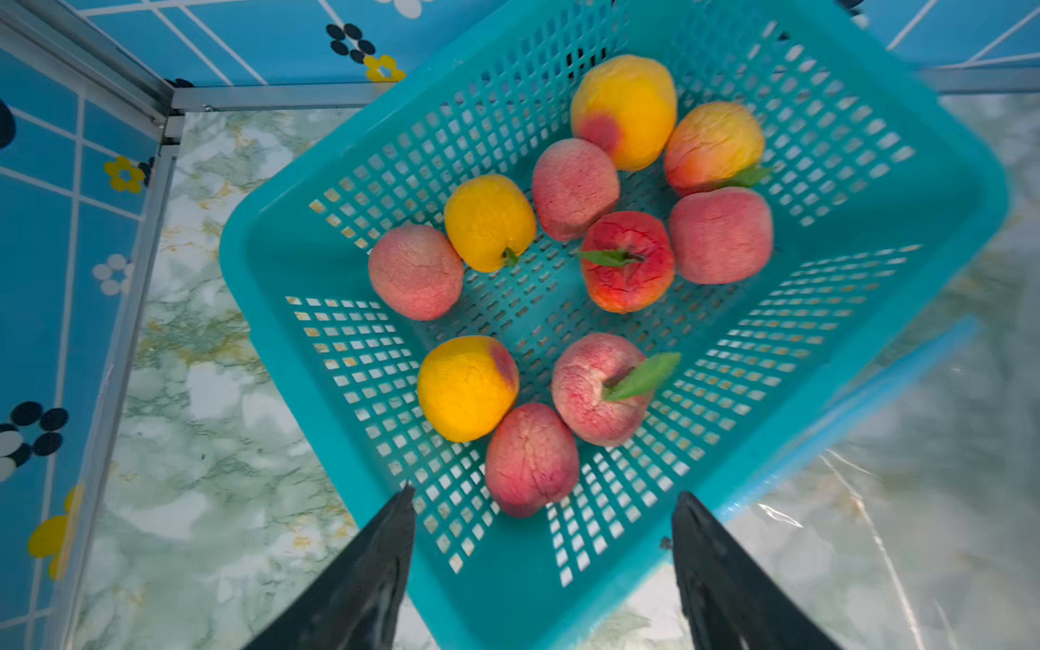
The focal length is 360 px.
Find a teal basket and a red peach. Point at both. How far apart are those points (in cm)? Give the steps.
Teal basket: pixel (507, 596), depth ≈ 17.8 cm
Red peach: pixel (531, 459), depth ≈ 21.5 cm
Gap across the image ≈ 5.0 cm
Depth gap = 21.5 - 17.8 = 3.7 cm
Distance = √(gap across the image² + depth gap²) = √(5.0² + 3.7²) = 6.2 cm
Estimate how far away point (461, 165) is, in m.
0.274
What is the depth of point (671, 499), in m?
0.172
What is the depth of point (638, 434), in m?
0.236
